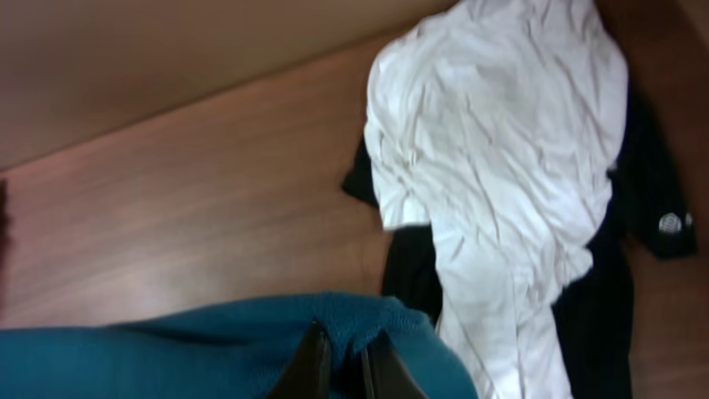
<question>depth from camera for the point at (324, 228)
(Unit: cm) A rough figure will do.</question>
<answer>48 cm.</answer>
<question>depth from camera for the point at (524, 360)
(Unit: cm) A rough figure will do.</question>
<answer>38 cm.</answer>
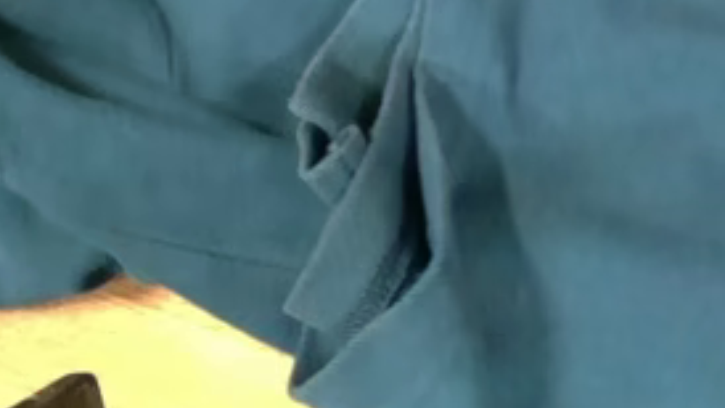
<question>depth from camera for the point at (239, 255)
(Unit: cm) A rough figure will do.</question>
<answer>30 cm.</answer>
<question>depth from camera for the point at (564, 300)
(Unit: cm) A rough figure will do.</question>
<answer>26 cm.</answer>
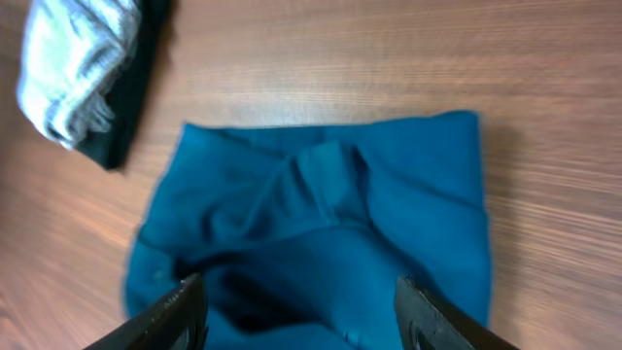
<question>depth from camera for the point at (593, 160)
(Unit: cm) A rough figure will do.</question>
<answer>18 cm.</answer>
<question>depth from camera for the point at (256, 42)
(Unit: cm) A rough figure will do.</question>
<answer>33 cm.</answer>
